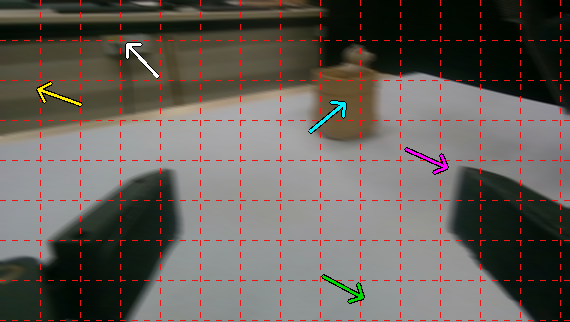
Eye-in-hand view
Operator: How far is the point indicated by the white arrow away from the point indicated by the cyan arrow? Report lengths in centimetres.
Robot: 126.2
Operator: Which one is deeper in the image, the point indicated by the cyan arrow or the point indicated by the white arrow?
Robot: point indicated by the white arrow
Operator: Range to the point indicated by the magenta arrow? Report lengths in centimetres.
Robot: 31.6
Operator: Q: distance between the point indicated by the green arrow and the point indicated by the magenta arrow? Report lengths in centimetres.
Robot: 20.2
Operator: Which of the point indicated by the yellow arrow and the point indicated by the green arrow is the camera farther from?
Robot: point indicated by the yellow arrow
